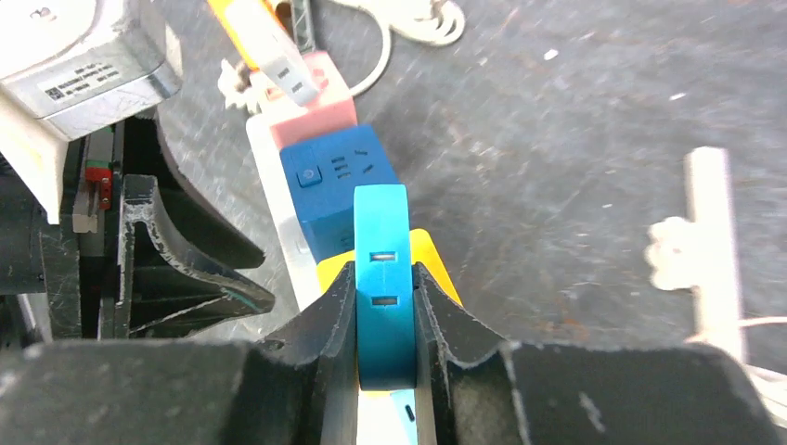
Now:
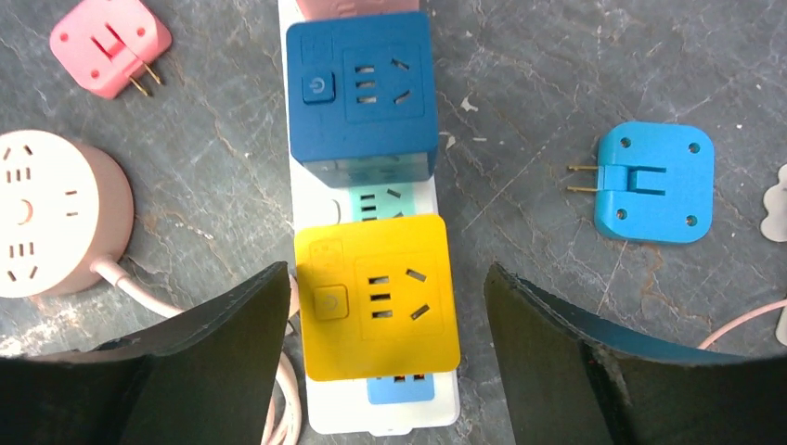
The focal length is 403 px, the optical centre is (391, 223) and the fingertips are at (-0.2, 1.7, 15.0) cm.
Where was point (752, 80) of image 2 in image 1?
[604, 169]
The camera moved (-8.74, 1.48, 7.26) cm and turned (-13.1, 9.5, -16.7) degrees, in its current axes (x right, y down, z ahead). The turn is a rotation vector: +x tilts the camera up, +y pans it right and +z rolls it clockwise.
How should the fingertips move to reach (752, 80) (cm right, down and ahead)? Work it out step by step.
In image 1: (604, 169)
Lens distortion: small
Corrected for the turn = (604, 169) rotated by (13.1, -9.5, 16.7) degrees = (551, 133)
Parallax in x = 551 - 752 = -201 px
Pixels from centre = 551 - 391 = 160 px
Depth = (focal length * move right - pixels from centre * move ahead) / parallax = (403 * (-8.74) - 160 * 7.26) / (-201) = (-3522.22 - 1161.6) / (-201) = -4683.82 / (-201) = 23.3 cm
Right of the camera ~ 21.1 cm
Down from the camera ~ -8.4 cm
From the fingertips = (right, down, depth) - fingertips = (21.1, -8.4, 23.3) - (-0.2, 1.7, 15.0) = (21.3, -10.1, 8.3) cm
Between the fingers? no
